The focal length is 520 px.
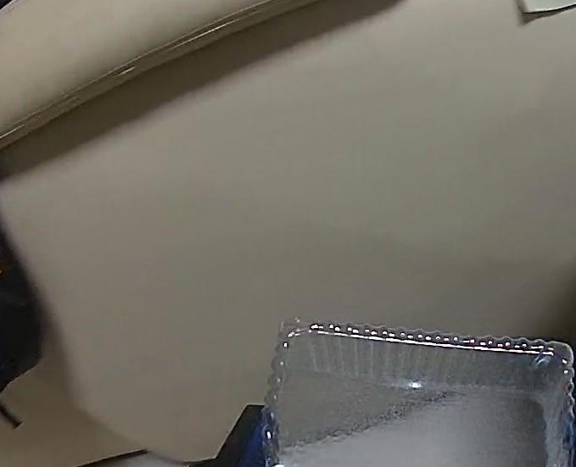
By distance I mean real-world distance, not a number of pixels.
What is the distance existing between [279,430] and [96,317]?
51.0cm

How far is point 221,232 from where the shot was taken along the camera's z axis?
501 mm

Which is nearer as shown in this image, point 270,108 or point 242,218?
point 270,108

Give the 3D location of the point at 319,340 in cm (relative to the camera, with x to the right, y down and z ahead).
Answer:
(0.7, 2.4, 11.5)

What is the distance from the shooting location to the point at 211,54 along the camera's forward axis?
40.7 centimetres

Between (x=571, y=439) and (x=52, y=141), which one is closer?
(x=571, y=439)

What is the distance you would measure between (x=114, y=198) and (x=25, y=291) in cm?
14.2

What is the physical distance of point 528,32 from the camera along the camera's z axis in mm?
387

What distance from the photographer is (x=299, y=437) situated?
10.2 centimetres

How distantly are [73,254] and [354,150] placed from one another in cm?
30.1

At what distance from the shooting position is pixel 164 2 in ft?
1.139

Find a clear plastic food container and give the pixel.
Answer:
(422, 446)

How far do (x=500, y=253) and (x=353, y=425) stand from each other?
470 mm

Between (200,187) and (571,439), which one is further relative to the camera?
(200,187)

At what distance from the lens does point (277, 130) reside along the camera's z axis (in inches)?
17.47

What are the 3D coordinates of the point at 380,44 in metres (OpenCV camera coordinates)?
(0.069, -0.155, 0.400)

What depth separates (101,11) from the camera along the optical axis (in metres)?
0.348

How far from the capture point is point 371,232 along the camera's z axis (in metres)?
0.504
